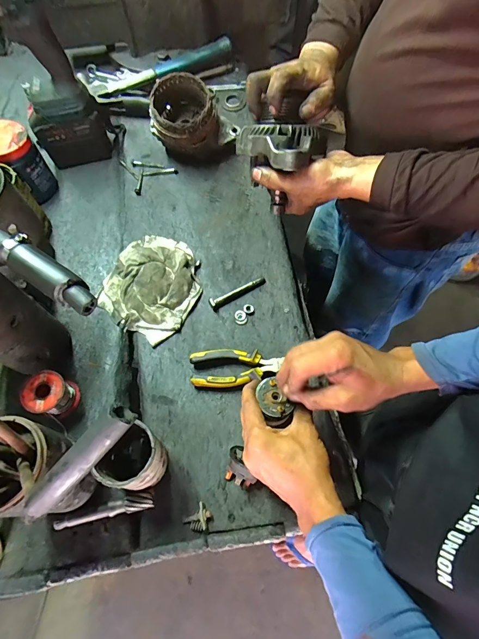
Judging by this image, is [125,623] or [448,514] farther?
[125,623]

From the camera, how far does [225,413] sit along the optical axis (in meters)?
0.494

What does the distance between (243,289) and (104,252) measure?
0.251m

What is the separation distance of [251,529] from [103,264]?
46.0 centimetres

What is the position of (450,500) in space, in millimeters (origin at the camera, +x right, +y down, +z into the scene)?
(161, 138, 264)

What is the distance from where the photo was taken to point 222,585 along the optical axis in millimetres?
1068

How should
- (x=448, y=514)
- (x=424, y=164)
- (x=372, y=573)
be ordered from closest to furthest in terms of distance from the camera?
1. (x=448, y=514)
2. (x=372, y=573)
3. (x=424, y=164)

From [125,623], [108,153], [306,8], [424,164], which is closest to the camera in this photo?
[424,164]

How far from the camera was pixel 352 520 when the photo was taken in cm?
33.8

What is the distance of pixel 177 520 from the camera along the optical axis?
427mm

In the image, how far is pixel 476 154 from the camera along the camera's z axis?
37.1cm

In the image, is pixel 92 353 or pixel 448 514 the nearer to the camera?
pixel 448 514

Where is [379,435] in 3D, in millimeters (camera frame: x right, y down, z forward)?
(194, 161, 481)

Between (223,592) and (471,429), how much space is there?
3.595 feet

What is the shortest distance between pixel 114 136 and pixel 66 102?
13.5 centimetres

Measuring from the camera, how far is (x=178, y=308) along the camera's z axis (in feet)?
1.815

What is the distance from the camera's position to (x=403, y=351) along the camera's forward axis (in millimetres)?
387

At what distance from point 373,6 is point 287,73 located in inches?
8.51

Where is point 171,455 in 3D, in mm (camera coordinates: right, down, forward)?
(-91, 183, 465)

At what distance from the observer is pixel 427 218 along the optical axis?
16.14 inches

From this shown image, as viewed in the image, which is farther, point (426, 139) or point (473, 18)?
point (426, 139)

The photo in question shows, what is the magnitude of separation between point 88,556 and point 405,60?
0.689 m

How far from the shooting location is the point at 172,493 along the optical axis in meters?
0.442
